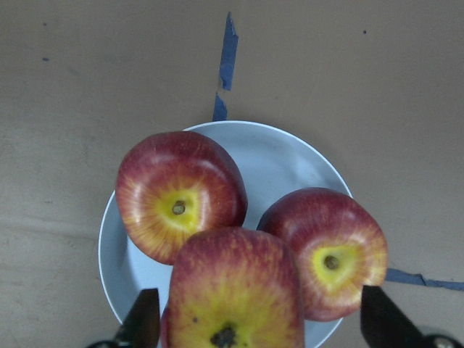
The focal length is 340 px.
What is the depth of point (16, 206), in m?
0.242
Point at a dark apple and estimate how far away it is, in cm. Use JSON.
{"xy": [181, 188], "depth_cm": 17.1}
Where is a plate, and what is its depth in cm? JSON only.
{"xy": [278, 164], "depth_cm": 23.8}
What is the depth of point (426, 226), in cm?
25.0
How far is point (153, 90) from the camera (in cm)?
23.6
